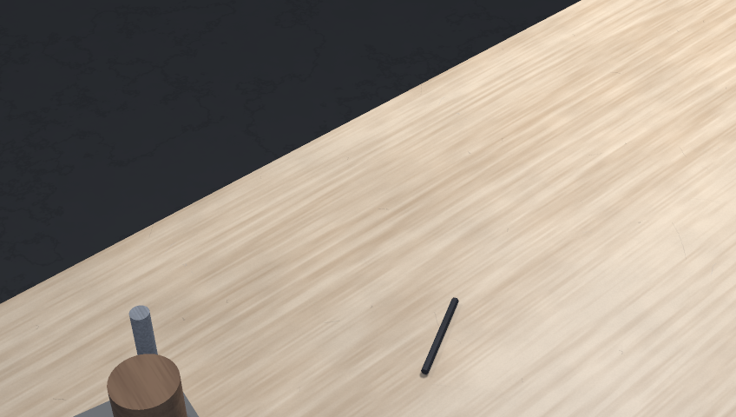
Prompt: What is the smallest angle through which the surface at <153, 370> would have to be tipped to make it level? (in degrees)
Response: ~0 deg

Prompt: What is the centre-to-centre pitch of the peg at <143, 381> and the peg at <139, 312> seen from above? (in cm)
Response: ~3.2 cm

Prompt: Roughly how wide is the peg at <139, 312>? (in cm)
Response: ~0.8 cm

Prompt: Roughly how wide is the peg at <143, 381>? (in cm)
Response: ~2.8 cm

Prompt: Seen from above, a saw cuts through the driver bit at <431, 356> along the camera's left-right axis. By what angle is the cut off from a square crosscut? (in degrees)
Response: ~20 deg

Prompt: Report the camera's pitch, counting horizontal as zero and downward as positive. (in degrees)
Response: ~41 deg

